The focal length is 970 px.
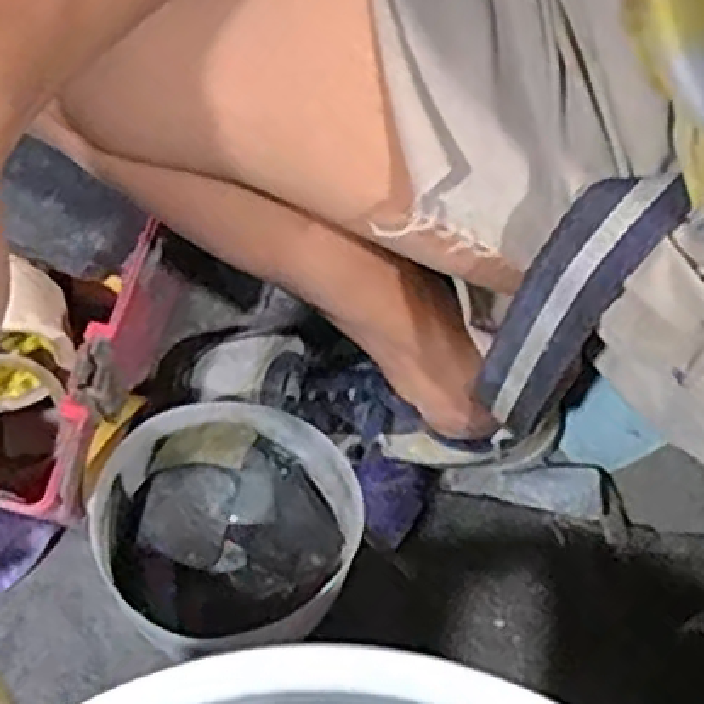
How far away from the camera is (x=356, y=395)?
63.6cm

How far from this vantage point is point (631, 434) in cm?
65.4

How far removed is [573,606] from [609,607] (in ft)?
0.079

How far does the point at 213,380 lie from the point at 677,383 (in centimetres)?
34.8

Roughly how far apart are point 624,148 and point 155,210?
21.8 centimetres

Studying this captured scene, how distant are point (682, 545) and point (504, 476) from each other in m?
0.138

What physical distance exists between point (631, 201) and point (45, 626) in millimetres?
465

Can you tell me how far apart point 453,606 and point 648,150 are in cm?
35.6

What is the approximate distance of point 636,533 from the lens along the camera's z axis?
0.687 meters

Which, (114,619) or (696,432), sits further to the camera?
(114,619)

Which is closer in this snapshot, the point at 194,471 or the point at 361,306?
the point at 361,306

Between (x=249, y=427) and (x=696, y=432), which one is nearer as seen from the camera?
(x=696, y=432)

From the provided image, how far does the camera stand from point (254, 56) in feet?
1.321

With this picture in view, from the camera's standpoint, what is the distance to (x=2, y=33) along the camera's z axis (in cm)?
29.7

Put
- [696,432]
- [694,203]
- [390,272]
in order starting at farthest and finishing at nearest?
[390,272] > [696,432] > [694,203]

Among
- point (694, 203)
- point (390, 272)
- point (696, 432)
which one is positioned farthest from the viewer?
point (390, 272)

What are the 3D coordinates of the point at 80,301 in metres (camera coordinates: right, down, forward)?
(-0.176, -0.033, 0.620)

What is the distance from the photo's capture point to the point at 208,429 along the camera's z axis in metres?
0.642

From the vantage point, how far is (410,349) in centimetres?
57.3

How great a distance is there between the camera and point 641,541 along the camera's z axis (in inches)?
26.97

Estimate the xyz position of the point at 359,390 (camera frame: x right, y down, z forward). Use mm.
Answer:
(5, 25, 633)

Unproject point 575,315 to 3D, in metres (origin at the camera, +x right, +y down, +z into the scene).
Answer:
(0.100, -0.016, 0.438)

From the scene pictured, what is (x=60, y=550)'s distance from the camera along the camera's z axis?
25.72 inches
